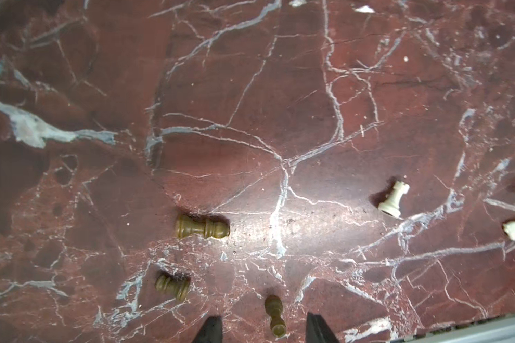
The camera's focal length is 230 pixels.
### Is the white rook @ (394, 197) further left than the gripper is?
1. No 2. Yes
1

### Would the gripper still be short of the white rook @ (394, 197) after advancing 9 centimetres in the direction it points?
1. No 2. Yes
2

